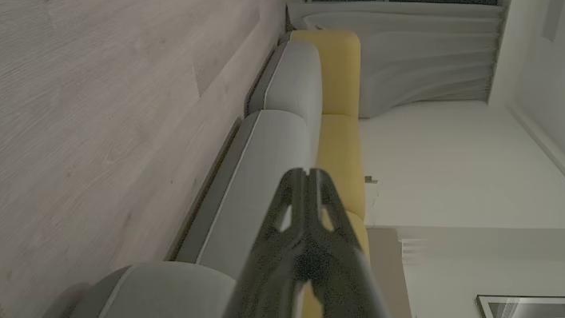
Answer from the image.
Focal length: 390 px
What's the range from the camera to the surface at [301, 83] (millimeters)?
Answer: 2153
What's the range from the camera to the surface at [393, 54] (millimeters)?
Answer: 3522
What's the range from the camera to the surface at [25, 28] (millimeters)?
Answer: 637
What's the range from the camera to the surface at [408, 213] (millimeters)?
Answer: 2563
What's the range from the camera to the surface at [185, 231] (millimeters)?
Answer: 1310
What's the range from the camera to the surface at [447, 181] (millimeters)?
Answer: 2818
